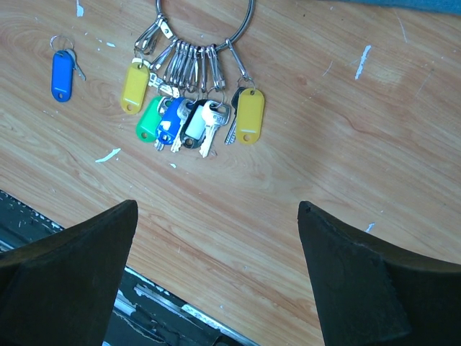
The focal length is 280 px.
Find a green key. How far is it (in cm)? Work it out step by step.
Position in the image: (146, 129)
Endpoints: (144, 141), (155, 97)
Size in the image = √((155 - 144)² + (141 - 97)²) = 45 px
Real size ≈ 4.4 cm
Depth = focal length × real size / size in the image = 280 × 4.4 / 45 = 27.4 cm
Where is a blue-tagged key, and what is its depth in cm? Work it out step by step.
Position in the image: (65, 59)
Endpoints: (68, 48), (68, 100)
Size in the image = 100 - 48 = 52 px
Real size ≈ 4.9 cm
Depth = focal length × real size / size in the image = 280 × 4.9 / 52 = 26.4 cm
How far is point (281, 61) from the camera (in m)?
0.232
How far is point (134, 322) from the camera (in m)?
0.336
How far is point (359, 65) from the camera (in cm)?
22.1
